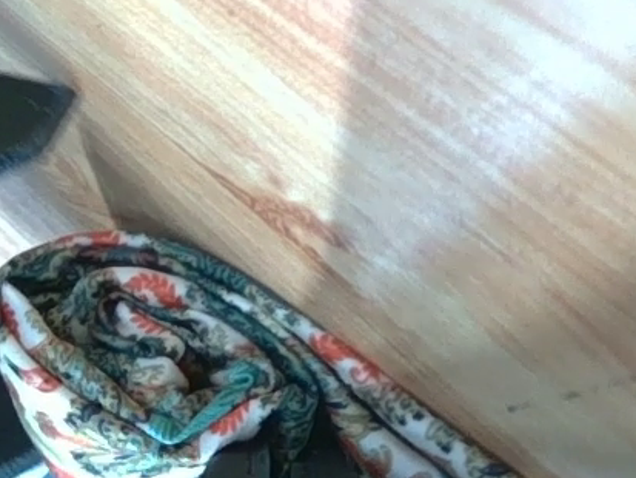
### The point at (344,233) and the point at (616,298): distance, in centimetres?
roughly 3.5 cm

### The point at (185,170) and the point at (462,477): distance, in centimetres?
roughly 5.1 cm

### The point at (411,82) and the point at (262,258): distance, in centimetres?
roughly 5.4 cm

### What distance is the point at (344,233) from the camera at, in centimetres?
10.7 cm from the camera.

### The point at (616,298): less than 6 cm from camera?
No.

